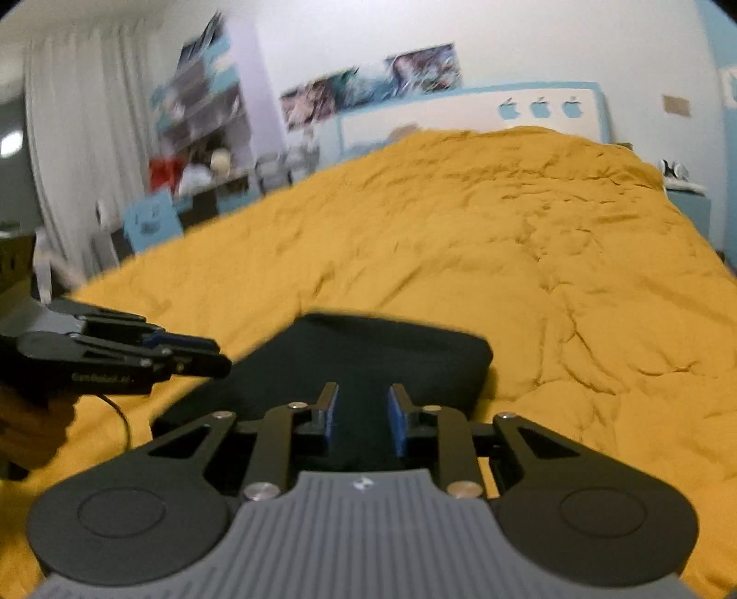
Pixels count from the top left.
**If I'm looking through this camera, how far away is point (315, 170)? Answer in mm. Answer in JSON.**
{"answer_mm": 2270}

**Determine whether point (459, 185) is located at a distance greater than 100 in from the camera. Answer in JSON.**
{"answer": false}

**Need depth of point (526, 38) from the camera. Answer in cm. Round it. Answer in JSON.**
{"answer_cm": 126}

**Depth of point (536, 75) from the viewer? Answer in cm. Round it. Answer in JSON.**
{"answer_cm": 135}

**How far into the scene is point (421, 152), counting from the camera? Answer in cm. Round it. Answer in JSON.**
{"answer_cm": 140}

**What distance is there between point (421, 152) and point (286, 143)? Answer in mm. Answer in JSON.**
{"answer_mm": 1403}

